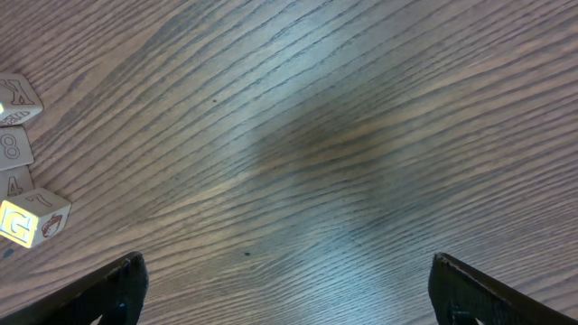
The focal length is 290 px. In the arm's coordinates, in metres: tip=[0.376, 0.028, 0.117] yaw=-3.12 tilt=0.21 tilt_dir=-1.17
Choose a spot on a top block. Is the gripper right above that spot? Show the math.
Top block: at (21, 104)
Going straight down, the gripper lands at: (300, 170)
Gap right in the image ≈ -0.200 m
Gap up in the image ≈ 0.047 m
Image right, in the arm's axes = (cos(yaw), sin(yaw)) = (cos(-3.12), sin(-3.12)) = (-1.000, -0.022)
Image up, in the arm's axes = (-sin(yaw), cos(yaw)) = (0.022, -1.000)
Move = gap right · image right + gap up · image up = -0.200 · (-1.000, -0.022) + 0.047 · (0.022, -1.000) = (0.201, -0.043) m
Target = tip + move = (0.376, 0.028) + (0.201, -0.043) = (0.577, -0.015) m
Length of the move = √(0.201² + (-0.043)²) = 0.206 m
Lined up (within 0.02 m)? 0.206 ≥ 0.02, so no
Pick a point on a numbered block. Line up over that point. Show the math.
Numbered block: at (34, 211)
Going straight down, the gripper lands at: (300, 170)
Gap right in the image ≈ -0.196 m
Gap up in the image ≈ -0.031 m
Image right, in the arm's axes = (cos(yaw), sin(yaw)) = (cos(-3.12), sin(-3.12)) = (-1.000, -0.022)
Image up, in the arm's axes = (-sin(yaw), cos(yaw)) = (0.022, -1.000)
Move = gap right · image right + gap up · image up = -0.196 · (-1.000, -0.022) + (-0.031) · (0.022, -1.000) = (0.195, 0.035) m
Target = tip + move = (0.376, 0.028) + (0.195, 0.035) = (0.571, 0.063) m
Length of the move = √(0.195² + 0.035²) = 0.198 m
Lined up before moving (within 0.02 m)? 0.198 ≥ 0.02, so no
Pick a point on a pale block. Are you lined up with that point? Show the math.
Pale block: at (16, 156)
Going straight down, the gripper lands at: (300, 170)
Gap right in the image ≈ -0.218 m
Gap up in the image ≈ 0.007 m
Image right, in the arm's axes = (cos(yaw), sin(yaw)) = (cos(-3.12), sin(-3.12)) = (-1.000, -0.022)
Image up, in the arm's axes = (-sin(yaw), cos(yaw)) = (0.022, -1.000)
Move = gap right · image right + gap up · image up = -0.218 · (-1.000, -0.022) + 0.007 · (0.022, -1.000) = (0.218, -0.002) m
Target = tip + move = (0.376, 0.028) + (0.218, -0.002) = (0.594, 0.026) m
Length of the move = √(0.218² + (-0.002)²) = 0.218 m
Lined up (within 0.02 m)? 0.218 ≥ 0.02, so no
